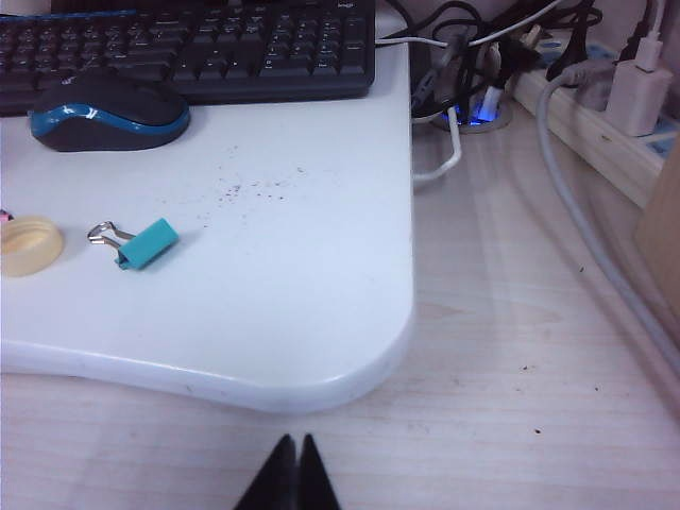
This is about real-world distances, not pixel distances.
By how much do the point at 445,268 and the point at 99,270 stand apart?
0.621 ft

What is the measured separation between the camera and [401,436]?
0.715 feet

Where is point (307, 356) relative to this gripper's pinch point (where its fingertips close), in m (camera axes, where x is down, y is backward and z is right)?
(0.002, -0.086, -0.006)

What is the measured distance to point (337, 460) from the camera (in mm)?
211

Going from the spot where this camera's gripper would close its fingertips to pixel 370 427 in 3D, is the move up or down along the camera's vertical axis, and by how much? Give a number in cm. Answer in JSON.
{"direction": "down", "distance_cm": 4.2}

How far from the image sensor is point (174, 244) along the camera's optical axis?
235mm

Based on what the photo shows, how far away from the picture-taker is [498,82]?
43.4cm

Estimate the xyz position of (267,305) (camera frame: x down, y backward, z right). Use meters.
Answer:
(0.022, -0.202, -0.033)

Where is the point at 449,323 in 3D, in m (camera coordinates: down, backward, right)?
(0.038, -0.264, 0.057)

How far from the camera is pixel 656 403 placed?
0.22 meters

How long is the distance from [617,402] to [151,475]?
212 mm

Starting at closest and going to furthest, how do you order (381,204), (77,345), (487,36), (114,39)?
(77,345) → (381,204) → (114,39) → (487,36)

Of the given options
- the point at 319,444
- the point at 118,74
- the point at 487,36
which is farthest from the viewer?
the point at 487,36

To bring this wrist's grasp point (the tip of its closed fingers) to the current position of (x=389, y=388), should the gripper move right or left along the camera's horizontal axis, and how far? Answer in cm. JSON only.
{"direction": "right", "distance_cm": 3.0}

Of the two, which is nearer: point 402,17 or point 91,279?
point 91,279

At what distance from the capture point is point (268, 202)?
0.26 m

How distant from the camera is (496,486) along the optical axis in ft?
0.65

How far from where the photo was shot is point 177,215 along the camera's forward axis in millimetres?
255

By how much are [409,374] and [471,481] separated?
0.185ft

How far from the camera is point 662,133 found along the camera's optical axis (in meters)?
0.33

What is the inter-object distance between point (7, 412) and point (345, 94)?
0.27 m

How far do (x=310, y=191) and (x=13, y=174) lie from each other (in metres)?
0.19

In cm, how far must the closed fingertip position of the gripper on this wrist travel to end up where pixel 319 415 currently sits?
13.7

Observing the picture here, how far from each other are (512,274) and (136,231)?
212 millimetres

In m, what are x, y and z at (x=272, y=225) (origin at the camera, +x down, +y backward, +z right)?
(-0.014, -0.242, -0.037)

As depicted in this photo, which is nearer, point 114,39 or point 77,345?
point 77,345

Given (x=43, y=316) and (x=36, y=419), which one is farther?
(x=36, y=419)
